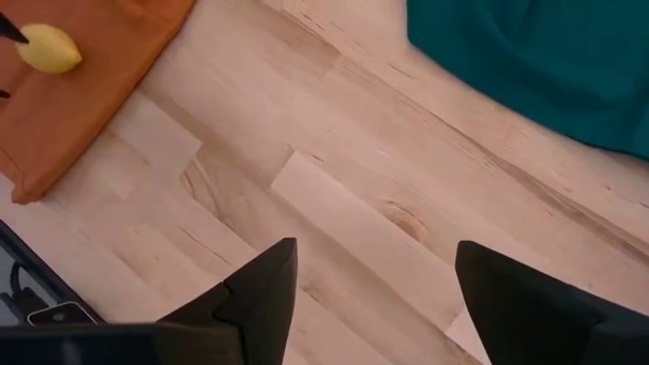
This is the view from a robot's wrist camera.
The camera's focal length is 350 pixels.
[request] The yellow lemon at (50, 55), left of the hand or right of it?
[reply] left
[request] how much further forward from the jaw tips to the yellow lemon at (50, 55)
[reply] 25.8 cm
